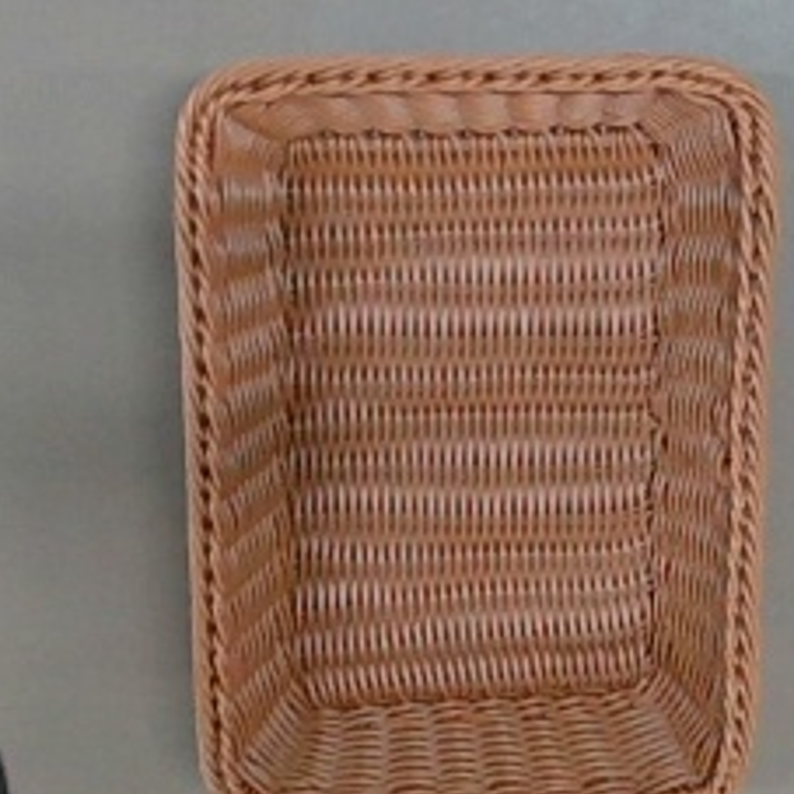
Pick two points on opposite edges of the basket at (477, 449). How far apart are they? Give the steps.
Real span ≈ 24.2 cm
Edges: (187, 445), (760, 445)
Span in the image = 760 - 187 = 573 px
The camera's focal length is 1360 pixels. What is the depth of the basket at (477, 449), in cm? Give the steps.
Depth = focal length · real span / span in the image = 1360 · 24.2 / 573 = 57.4 cm
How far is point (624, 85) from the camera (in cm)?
55.4
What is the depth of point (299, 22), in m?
0.60
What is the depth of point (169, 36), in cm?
59.8
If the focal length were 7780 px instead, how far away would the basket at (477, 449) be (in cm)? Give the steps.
Depth = focal length · real span / span in the image = 7780 · 24.2 / 573 = 328.6 cm
